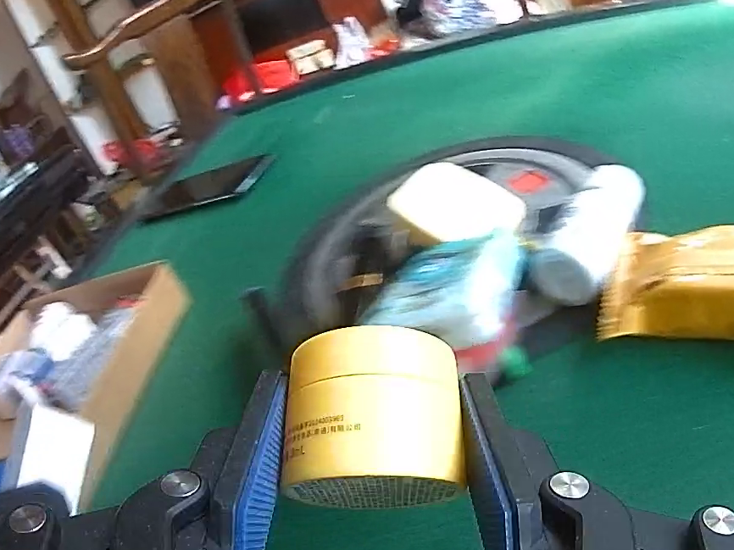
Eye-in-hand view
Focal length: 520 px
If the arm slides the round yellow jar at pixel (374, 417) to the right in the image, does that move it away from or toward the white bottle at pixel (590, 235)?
toward
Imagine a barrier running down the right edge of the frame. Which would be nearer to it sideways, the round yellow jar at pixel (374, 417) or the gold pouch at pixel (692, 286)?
the gold pouch
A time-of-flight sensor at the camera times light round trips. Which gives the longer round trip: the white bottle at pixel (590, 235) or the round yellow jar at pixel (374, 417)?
the white bottle
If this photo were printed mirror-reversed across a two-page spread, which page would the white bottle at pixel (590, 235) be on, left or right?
left
